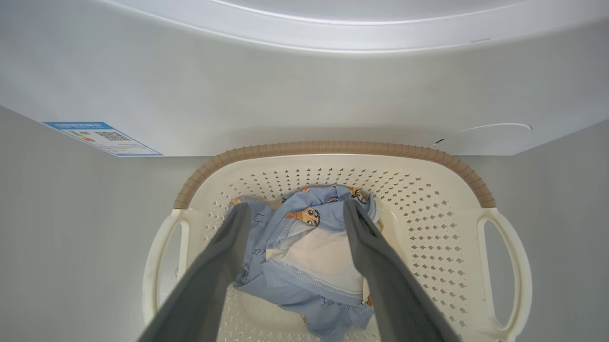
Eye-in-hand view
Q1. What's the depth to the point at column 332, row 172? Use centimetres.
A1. I'd say 27 cm.

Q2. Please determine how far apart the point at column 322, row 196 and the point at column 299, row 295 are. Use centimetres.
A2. Close to 13 cm.

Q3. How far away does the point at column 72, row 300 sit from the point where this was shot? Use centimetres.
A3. Somewhere near 32 cm.

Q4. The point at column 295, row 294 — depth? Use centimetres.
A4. Roughly 30 cm.

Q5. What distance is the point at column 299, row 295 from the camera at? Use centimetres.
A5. 30 cm from the camera.

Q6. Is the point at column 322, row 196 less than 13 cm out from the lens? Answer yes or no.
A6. no

